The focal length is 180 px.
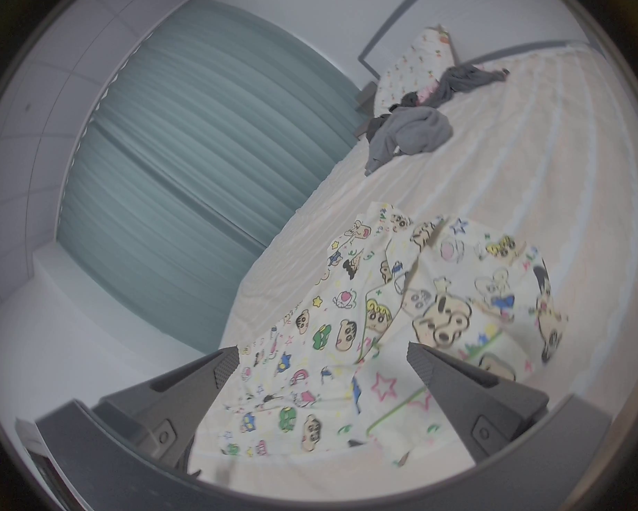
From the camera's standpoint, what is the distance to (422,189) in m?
0.313

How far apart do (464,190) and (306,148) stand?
1.436 meters

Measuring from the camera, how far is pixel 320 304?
0.363 meters

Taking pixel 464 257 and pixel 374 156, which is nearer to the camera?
pixel 464 257

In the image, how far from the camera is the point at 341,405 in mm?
173

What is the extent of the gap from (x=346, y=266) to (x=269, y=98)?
160.1 cm

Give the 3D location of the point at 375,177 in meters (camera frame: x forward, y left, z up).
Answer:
(0.518, -0.174, 0.243)

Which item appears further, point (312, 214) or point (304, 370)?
point (312, 214)

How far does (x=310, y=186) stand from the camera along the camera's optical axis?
4.891 ft

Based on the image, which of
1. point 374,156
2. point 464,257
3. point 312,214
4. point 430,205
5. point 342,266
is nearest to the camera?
point 464,257

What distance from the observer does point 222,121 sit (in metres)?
1.135

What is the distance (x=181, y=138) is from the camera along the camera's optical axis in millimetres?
1092

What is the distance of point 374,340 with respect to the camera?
0.201 m

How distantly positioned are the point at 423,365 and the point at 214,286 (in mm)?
1930

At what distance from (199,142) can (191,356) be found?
2.251 m

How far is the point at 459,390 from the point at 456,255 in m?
0.191

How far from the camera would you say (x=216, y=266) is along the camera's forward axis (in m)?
1.567

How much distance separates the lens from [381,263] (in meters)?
0.271

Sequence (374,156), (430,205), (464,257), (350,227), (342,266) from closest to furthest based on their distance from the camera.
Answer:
(464,257) < (430,205) < (342,266) < (350,227) < (374,156)

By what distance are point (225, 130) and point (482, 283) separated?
1725 millimetres

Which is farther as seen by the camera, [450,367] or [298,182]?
[298,182]

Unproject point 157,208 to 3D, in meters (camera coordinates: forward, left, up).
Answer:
(1.233, 1.444, 0.428)

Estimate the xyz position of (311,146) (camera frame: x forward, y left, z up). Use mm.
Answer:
(1385, 62, 920)
